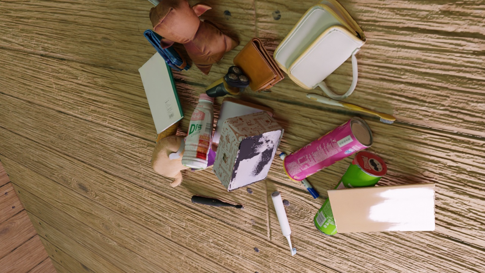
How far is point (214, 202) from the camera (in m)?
1.133
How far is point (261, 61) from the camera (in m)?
0.762
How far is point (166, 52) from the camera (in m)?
0.860
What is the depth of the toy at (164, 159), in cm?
109.5
